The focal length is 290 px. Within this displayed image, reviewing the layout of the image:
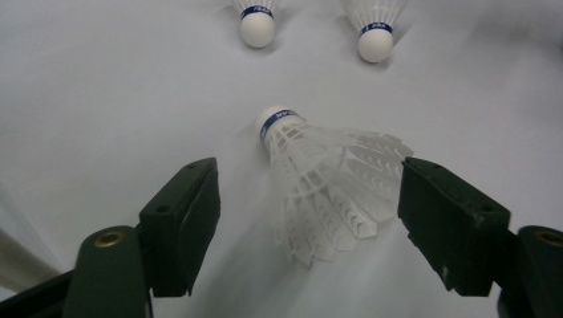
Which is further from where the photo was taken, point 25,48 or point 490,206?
point 25,48

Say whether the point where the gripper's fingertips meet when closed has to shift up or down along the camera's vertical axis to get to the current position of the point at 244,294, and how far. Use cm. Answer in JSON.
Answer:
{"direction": "down", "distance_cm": 4.9}

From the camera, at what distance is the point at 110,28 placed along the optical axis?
0.737 feet

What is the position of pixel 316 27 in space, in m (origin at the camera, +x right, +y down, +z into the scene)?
(0.032, -0.118, 0.256)

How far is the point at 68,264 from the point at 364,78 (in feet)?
0.680

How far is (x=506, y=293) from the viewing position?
6.3 cm

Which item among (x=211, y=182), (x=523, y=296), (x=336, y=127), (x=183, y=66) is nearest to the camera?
(x=523, y=296)

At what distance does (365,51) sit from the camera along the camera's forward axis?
21.9 cm

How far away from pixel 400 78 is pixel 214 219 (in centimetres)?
18.9

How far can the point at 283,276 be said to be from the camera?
0.123m

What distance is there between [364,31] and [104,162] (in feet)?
0.647

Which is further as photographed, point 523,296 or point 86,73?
point 86,73

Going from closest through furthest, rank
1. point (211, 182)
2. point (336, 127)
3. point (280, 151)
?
point (211, 182)
point (280, 151)
point (336, 127)

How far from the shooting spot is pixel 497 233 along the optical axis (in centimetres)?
6.4

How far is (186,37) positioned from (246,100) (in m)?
0.086

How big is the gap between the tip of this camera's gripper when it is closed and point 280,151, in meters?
0.027

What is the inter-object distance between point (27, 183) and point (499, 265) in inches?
7.37

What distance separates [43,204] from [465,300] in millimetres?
194

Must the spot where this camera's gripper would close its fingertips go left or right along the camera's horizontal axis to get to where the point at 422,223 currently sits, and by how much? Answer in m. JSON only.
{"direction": "right", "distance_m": 0.031}

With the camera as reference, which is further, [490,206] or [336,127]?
[336,127]

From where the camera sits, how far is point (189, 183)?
0.080 meters

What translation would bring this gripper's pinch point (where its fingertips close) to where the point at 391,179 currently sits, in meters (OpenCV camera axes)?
(0.039, 0.003, 0.016)

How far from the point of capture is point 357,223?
138 millimetres

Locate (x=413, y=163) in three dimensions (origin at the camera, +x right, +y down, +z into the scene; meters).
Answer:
(0.043, 0.002, 0.092)

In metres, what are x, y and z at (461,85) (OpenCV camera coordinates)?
(0.141, -0.057, 0.223)

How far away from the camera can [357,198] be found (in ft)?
0.464

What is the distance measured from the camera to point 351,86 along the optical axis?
20.8 cm
